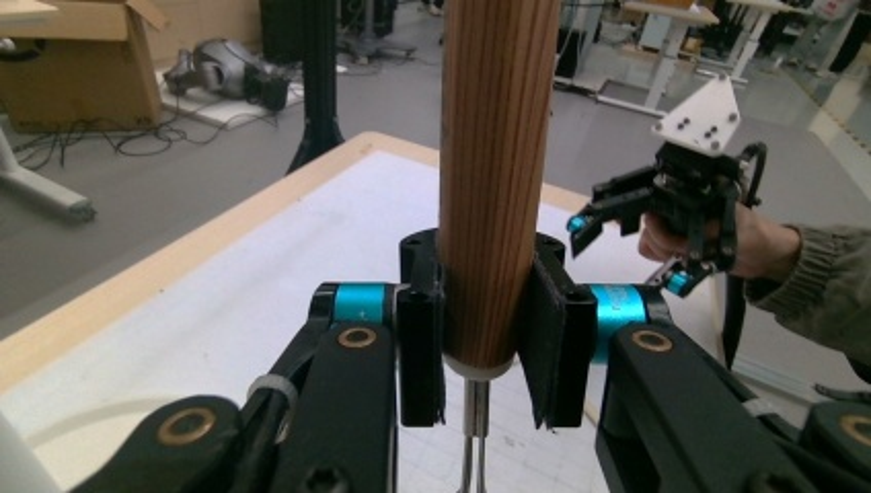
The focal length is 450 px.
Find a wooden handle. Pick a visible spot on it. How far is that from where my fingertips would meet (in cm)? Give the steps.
Where the fingertips would meet: at (477, 271), depth ≈ 11.2 cm
Wooden handle: at (500, 31), depth ≈ 7.1 cm
Forward = object depth - fingertip depth = 7.1 - 11.2 = -4.1 cm
Right of the fingertips ≈ 0.0 cm
Down from the fingertips ≈ -4.1 cm
Straight-line distance = √(forward² + right² + down²) = √((-4.1)² + 0.0² + (-4.1)²) = 5.8 cm
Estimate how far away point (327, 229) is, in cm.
52.1
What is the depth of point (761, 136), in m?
3.10
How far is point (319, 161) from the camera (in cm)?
69.1
